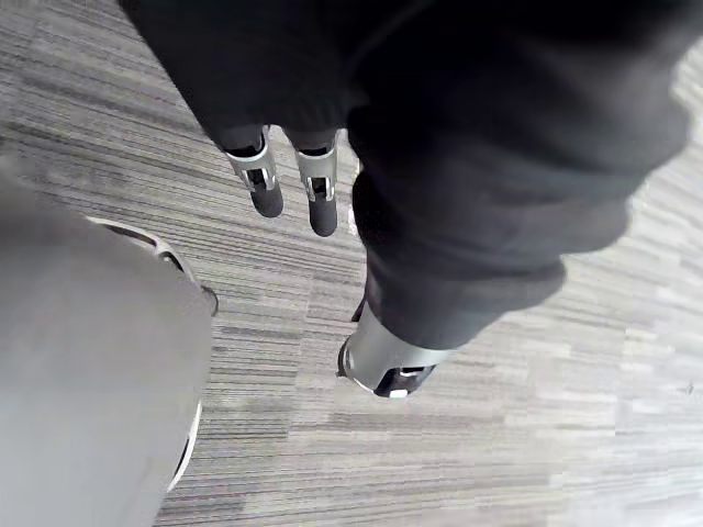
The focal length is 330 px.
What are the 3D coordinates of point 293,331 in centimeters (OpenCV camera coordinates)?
(-11.9, 9.7, 57.0)

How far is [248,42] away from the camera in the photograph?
63mm

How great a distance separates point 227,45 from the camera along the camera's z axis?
6.5cm

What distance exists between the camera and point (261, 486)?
56.3 centimetres

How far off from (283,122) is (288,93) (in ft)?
0.06

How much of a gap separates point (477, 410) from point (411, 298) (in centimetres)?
77.6

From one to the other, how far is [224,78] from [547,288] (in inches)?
3.54

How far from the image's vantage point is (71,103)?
1.500ft

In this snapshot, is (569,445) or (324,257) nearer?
(324,257)

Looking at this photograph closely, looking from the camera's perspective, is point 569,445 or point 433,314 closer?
point 433,314

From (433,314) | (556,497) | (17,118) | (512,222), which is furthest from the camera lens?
(556,497)

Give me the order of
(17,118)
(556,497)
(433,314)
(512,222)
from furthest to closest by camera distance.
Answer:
(556,497) > (17,118) > (433,314) > (512,222)

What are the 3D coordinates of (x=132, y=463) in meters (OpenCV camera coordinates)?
(-0.088, 0.072, 0.126)

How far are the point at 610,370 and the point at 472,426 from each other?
485 millimetres

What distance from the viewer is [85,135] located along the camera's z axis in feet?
1.52

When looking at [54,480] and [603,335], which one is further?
[603,335]

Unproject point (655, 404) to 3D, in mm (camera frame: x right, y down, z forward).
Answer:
(905, 403, 1028)

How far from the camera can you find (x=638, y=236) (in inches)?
37.64

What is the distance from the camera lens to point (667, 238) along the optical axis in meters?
1.01

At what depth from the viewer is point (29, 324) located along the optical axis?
9.5cm

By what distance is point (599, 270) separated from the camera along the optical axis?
35.22 inches

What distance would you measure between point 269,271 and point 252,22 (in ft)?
1.66

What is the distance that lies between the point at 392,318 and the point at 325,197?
0.405ft
